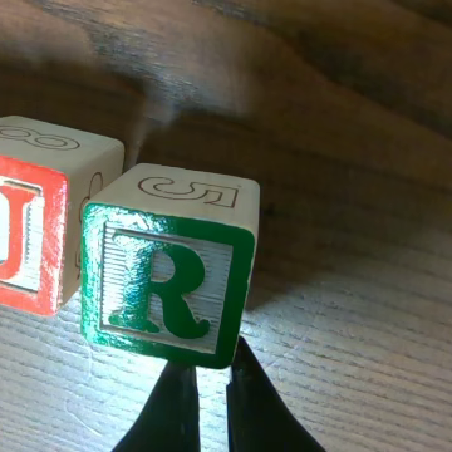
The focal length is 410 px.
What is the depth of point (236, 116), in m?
0.089
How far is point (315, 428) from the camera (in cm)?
11.7
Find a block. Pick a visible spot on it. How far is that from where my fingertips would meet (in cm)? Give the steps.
Where the fingertips would meet: at (198, 373), depth ≈ 9.5 cm
Block: at (171, 220), depth ≈ 6.7 cm
Forward = object depth − fingertip depth = 6.7 − 9.5 = -2.8 cm
Right of the fingertips ≈ -0.4 cm
Down from the fingertips ≈ -3.5 cm
Straight-line distance = √(forward² + right² + down²) = √((-2.8)² + (-0.4)² + (-3.5)²) = 4.5 cm
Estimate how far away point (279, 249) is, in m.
0.099
